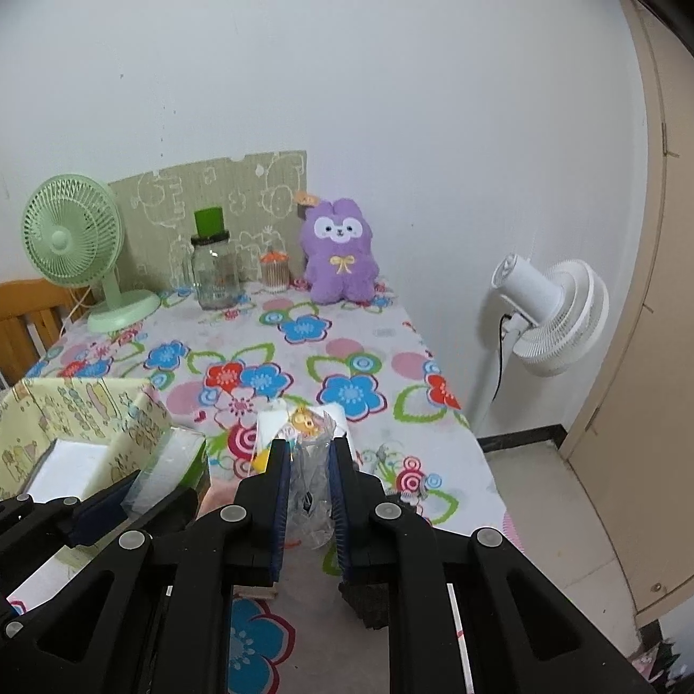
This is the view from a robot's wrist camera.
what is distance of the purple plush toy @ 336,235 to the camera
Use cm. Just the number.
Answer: 56.5
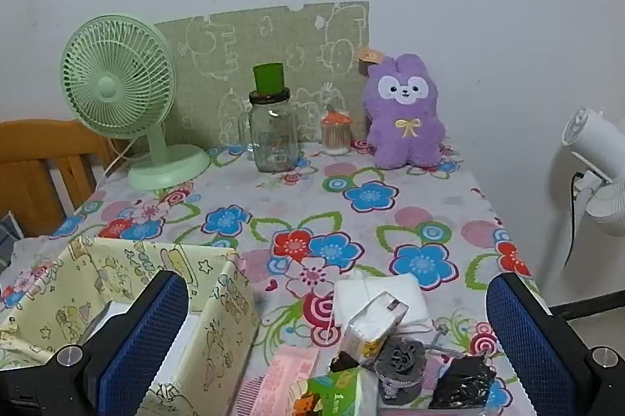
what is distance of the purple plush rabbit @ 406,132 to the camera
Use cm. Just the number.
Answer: 63.9
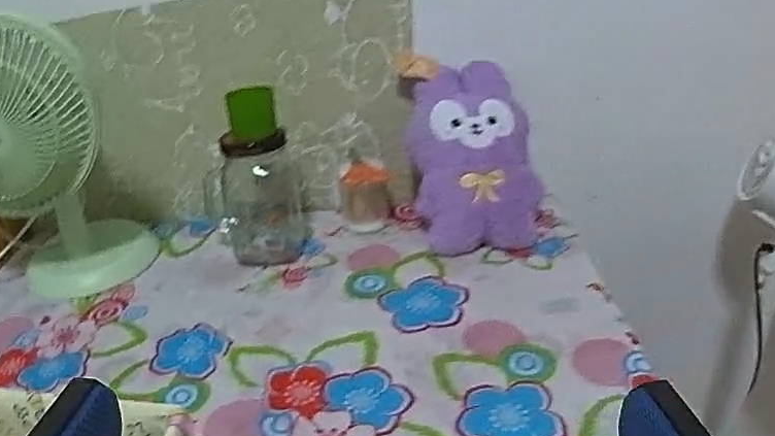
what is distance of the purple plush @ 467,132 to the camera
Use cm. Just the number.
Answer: 66.9
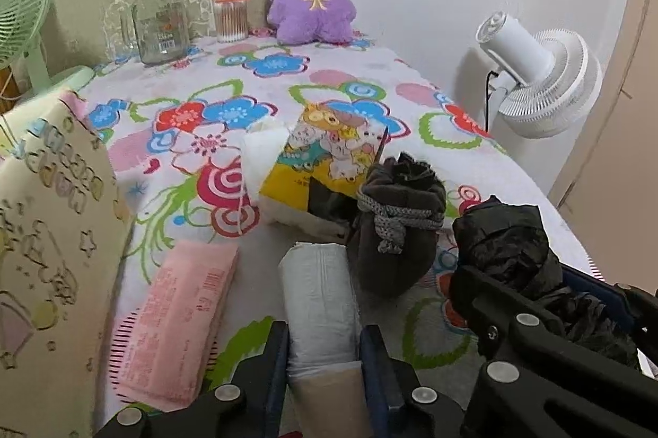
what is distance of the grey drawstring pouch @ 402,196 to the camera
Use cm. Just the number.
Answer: 12.8
